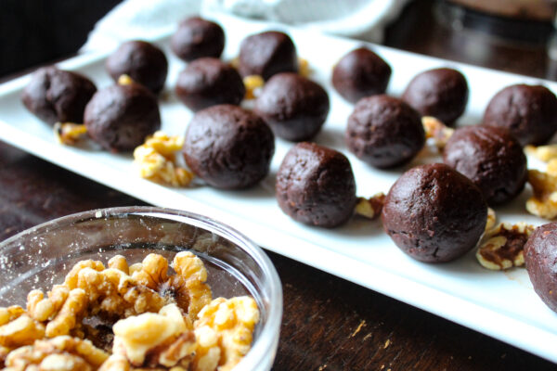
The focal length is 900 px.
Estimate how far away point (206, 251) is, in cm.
25.6
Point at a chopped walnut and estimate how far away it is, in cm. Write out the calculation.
Location: (154, 339)
Opposite edges: (114, 340), (194, 338)
Size in the image = sqrt((194 - 114)^2 + (340 - 338)^2) = 80 px
Physical size: about 1.9 cm
Distance from the camera = focal length * physical size / size in the image = 900 * 1.9 / 80 = 21.4 cm
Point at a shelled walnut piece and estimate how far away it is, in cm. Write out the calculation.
Location: (161, 160)
Opposite edges: (145, 140), (186, 185)
Size in the image = sqrt((186 - 145)^2 + (185 - 140)^2) = 61 px
Physical size: about 2.3 cm
Distance from the camera = focal length * physical size / size in the image = 900 * 2.3 / 61 = 33.9 cm
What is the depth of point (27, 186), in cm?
33.7
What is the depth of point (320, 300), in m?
0.28
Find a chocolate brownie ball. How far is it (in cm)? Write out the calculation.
Location: (434, 213)
Opposite edges: (384, 204), (485, 223)
Size in the image = sqrt((485 - 384)^2 + (223 - 204)^2) = 103 px
Physical size: about 3.2 cm
Distance from the camera = focal length * physical size / size in the image = 900 * 3.2 / 103 = 28.0 cm
